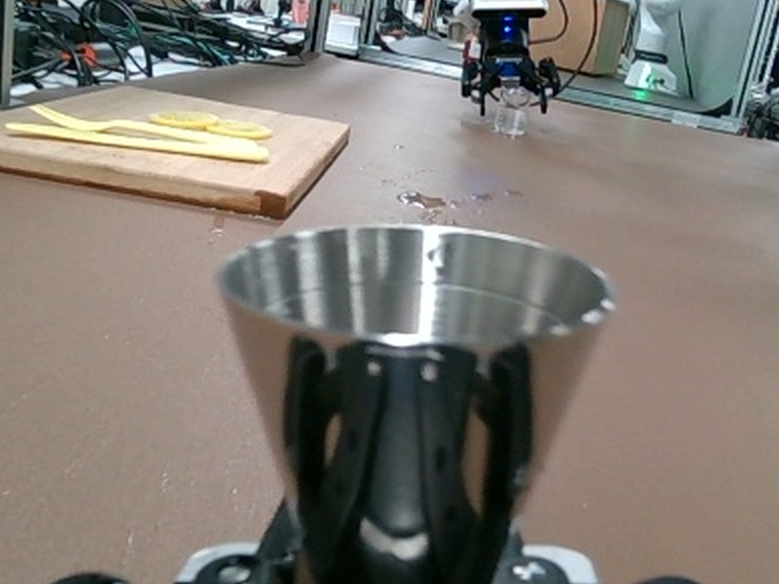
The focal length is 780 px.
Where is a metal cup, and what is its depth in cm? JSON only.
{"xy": [415, 355], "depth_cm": 8.1}
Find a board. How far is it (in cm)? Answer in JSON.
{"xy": [305, 145], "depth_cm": 66.9}
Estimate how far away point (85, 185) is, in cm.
49.7
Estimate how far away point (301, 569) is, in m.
0.130
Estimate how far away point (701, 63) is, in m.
2.946
